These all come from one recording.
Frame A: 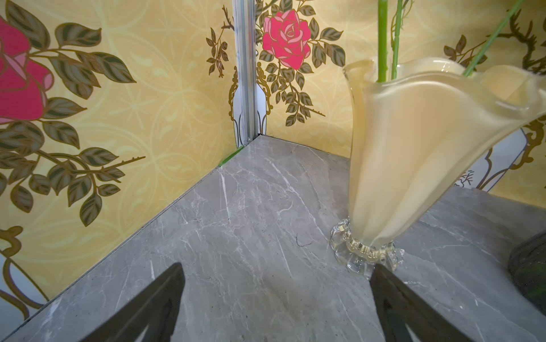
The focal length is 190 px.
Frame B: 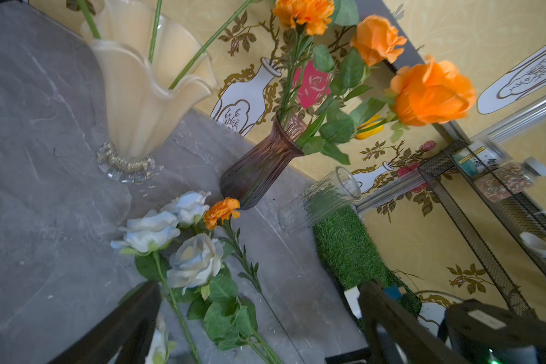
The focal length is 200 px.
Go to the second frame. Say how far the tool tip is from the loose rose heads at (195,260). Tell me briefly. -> Close to 7.6 inches.
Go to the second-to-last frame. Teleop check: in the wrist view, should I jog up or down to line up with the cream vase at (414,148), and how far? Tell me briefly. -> Shift 1.3 inches up to line up.
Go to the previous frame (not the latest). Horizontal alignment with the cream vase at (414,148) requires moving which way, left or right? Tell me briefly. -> Easy: right.
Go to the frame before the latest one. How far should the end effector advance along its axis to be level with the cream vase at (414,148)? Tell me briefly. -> Around 3.0 inches forward.
